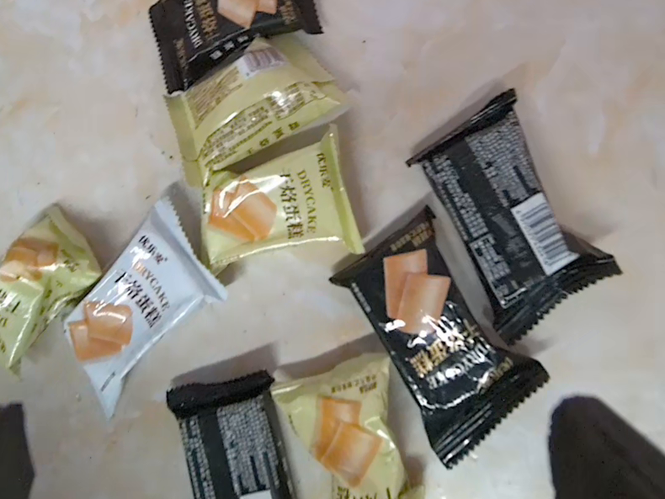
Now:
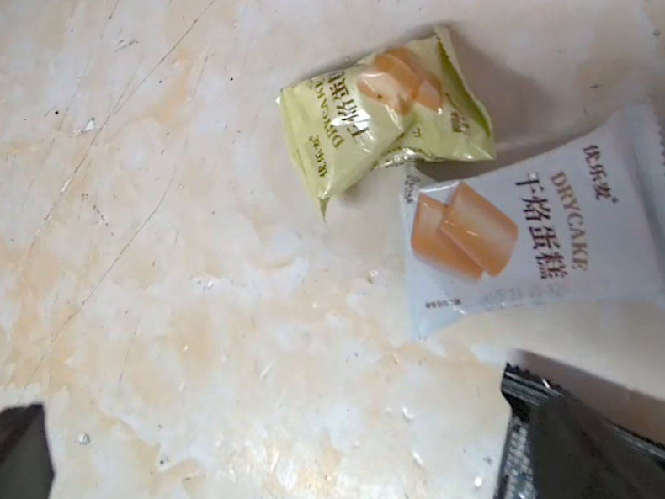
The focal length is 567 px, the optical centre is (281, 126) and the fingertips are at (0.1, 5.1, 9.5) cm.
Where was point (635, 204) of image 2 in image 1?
[175, 255]
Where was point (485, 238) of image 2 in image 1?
[115, 325]
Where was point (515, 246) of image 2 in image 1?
[132, 318]
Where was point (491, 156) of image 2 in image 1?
[100, 274]
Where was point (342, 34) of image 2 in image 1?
out of view
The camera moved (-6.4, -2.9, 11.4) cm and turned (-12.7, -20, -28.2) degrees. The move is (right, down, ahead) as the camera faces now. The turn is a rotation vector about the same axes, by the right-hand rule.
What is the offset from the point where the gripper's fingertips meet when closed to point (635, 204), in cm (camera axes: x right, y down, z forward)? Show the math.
In image 1: (175, 255)
Lens distortion: small
Corrected for the turn = (175, 255) rotated by (12.7, 20, 28.2) degrees = (351, 114)
Parallax in x = 351 − 635 = -284 px
Pixels from centre = 351 − 281 = 70 px
Depth = (focal length × move right − pixels from centre × move ahead) ÷ parallax = (567 × (-6.4) − 70 × 11.4) ÷ (-284) = (-3628.8 − 798) ÷ (-284) = -4426.8 ÷ (-284) = 15.6 cm
Right of the camera ≈ 9.8 cm
Down from the camera ≈ 2.0 cm
Offset = (right, down, depth) − fingertips = (9.8, 2.0, 15.6) − (0.1, 5.1, 9.5) = (9.7, -3.1, 6.1) cm
Between the fingers? no
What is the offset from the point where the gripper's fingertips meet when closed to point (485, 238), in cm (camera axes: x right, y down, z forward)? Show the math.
In image 1: (115, 325)
Lens distortion: small
Corrected for the turn = (115, 325) rotated by (12.7, 20, 28.2) degrees = (275, 143)
Parallax in x = 275 − 485 = -210 px
Pixels from centre = 275 − 281 = -6 px
Depth = (focal length × move right − pixels from centre × move ahead) ÷ parallax = (567 × (-6.4) − (-6) × 11.4) ÷ (-210) = (-3628.8 − (-68.4)) ÷ (-210) = -3560.4 ÷ (-210) = 17.0 cm
Right of the camera ≈ 6.1 cm
Down from the camera ≈ 3.1 cm
Offset = (right, down, depth) − fingertips = (6.1, 3.1, 17.0) − (0.1, 5.1, 9.5) = (6.0, -2.0, 7.5) cm
Between the fingers? no
